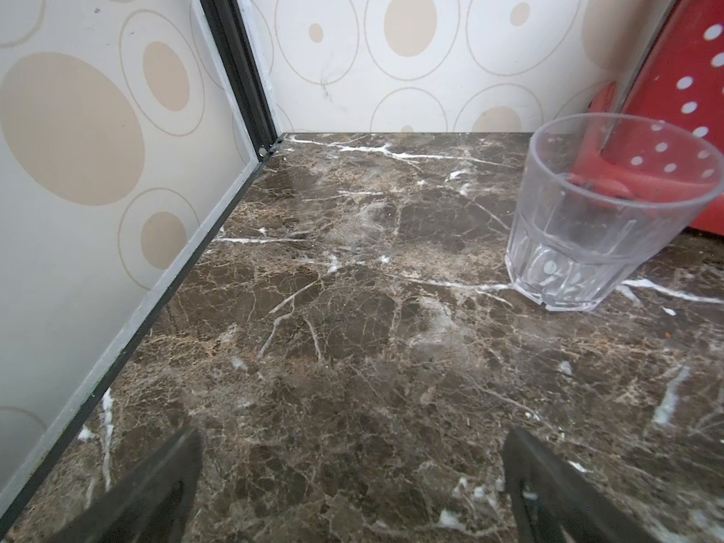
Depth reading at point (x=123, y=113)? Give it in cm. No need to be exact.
Somewhere near 27 centimetres.
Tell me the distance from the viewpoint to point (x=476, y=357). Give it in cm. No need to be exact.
Roughly 19 centimetres from the viewpoint.
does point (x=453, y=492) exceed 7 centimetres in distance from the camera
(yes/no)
yes
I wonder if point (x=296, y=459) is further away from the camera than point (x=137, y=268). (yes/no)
no
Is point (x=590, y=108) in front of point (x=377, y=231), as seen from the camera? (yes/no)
no
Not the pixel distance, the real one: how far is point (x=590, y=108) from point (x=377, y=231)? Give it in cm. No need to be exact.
Around 28 centimetres.
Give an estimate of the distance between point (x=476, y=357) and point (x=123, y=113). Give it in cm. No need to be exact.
That's roughly 35 centimetres.
